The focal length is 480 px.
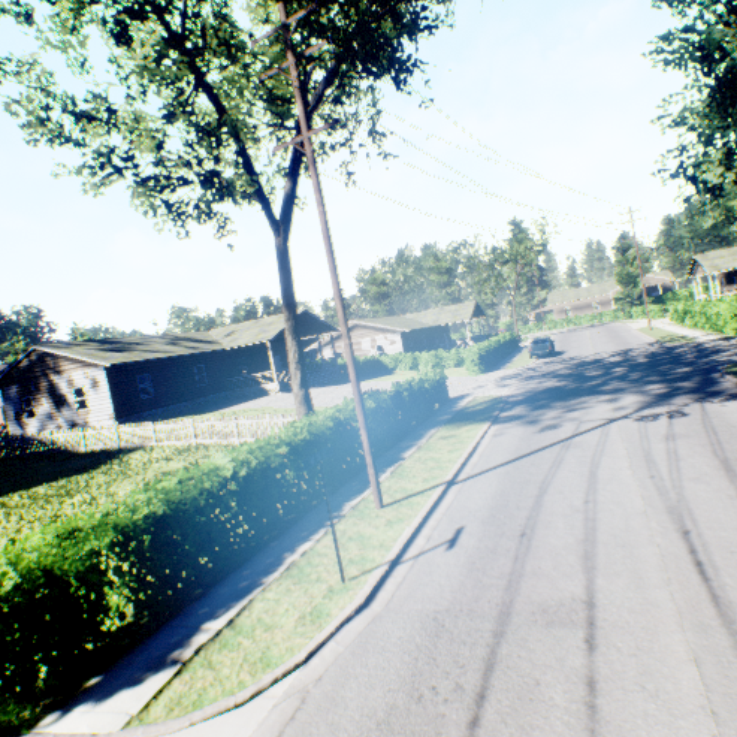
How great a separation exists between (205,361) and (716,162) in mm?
34922

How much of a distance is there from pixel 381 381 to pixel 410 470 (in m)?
24.2

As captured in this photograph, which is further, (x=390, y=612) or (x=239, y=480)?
(x=239, y=480)

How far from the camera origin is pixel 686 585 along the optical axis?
628 centimetres

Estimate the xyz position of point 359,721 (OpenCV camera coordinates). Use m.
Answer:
(-0.07, 3.84, 5.37)

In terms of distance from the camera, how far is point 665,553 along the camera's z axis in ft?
23.3

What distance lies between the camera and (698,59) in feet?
34.2

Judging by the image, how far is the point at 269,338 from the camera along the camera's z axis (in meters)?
37.2

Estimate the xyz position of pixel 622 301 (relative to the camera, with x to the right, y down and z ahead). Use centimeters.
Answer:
(3694, -976, 6628)

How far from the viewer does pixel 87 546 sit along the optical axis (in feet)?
25.2

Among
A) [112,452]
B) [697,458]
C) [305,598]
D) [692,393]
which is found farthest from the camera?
[112,452]

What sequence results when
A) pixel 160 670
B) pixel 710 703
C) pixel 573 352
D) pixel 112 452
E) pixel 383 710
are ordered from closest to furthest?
pixel 710 703, pixel 383 710, pixel 160 670, pixel 112 452, pixel 573 352

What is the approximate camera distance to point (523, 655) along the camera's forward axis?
574 centimetres

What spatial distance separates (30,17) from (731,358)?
29.7 m

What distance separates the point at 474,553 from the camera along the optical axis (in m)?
8.53

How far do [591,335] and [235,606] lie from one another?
5269 cm

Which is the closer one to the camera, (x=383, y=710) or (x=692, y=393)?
(x=383, y=710)

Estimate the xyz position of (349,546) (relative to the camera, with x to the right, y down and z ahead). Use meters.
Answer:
(-0.35, 3.56, 9.79)

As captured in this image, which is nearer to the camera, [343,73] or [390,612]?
[390,612]

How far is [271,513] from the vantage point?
11265 millimetres

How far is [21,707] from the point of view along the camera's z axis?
6478 mm

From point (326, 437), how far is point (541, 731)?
9.78 metres

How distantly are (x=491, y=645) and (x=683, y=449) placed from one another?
8.28 meters
